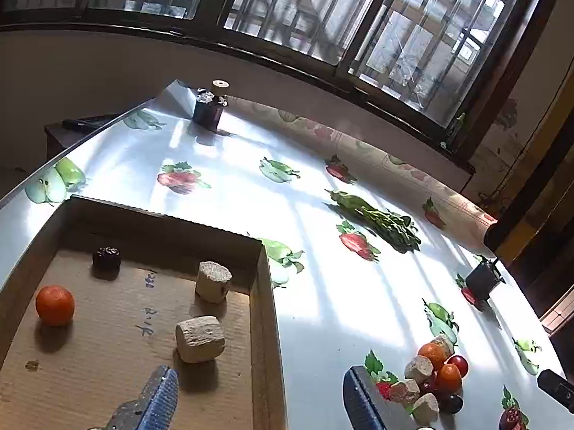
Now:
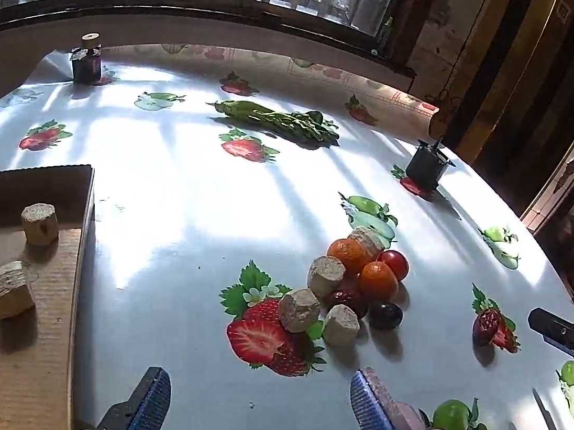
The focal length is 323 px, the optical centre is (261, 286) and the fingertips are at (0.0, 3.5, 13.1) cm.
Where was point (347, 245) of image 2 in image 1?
[434, 348]
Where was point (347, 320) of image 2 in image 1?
[433, 404]
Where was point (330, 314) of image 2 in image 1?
[422, 399]
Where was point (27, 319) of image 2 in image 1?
[210, 367]
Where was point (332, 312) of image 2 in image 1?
[424, 398]
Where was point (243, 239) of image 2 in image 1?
[363, 331]
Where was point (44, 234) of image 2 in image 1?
[221, 294]
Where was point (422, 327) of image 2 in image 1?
[469, 414]
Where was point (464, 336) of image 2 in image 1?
[494, 425]
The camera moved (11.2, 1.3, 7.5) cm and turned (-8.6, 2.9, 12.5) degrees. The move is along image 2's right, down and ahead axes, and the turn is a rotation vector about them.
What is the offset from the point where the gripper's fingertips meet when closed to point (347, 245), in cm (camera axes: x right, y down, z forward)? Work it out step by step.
Same point in image 1: (434, 348)
Lens distortion: too large to triangulate
Estimated depth ≈ 25.7 cm
Right of the camera ≈ 7.1 cm
Down from the camera ≈ -3.4 cm
From the fingertips = (right, down, depth) - fingertips = (7.1, -3.4, 25.7) - (0.0, 3.5, 13.1) = (7.1, -6.9, 12.6) cm
Would closing now pinch that exact spot? no
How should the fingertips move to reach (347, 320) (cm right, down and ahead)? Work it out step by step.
Same point in image 1: (433, 404)
Lens distortion: too large to triangulate
Estimated depth ≈ 21.2 cm
Right of the camera ≈ 5.8 cm
Down from the camera ≈ 2.3 cm
From the fingertips = (right, down, depth) - fingertips = (5.8, 2.3, 21.2) - (0.0, 3.5, 13.1) = (5.8, -1.2, 8.1) cm
Would closing now pinch that exact spot? no
